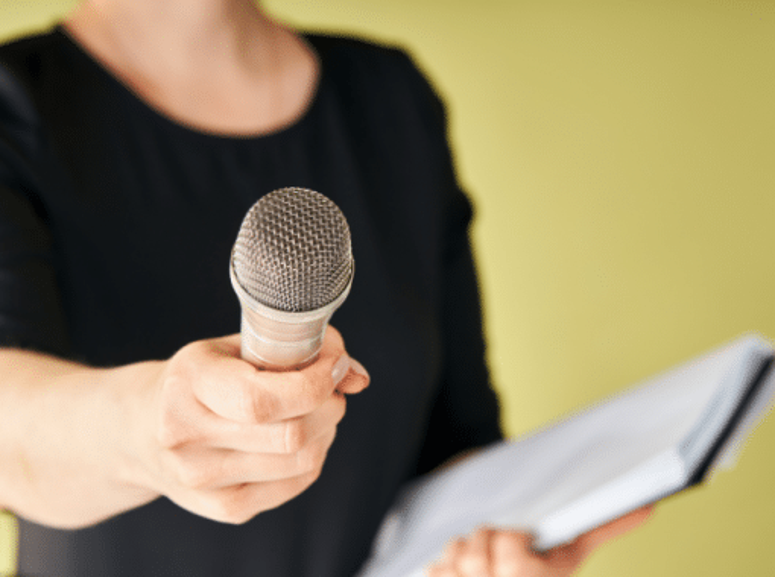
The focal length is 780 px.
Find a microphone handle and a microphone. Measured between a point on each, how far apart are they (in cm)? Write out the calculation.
Microphone handle: at (281, 331), depth ~ 31.6 cm
Microphone: at (289, 275), depth ~ 31.6 cm
Offset in the image plane ~ 2.3 cm
Depth offset = 31.6 - 31.6 = 0.0 cm
Distance = sqrt(offset in the image plane**2 + depth offset**2) = sqrt(2.3**2 + 0.0**2) = 2.3 cm
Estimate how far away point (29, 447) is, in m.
0.426
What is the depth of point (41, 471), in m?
0.432
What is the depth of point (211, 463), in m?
0.365
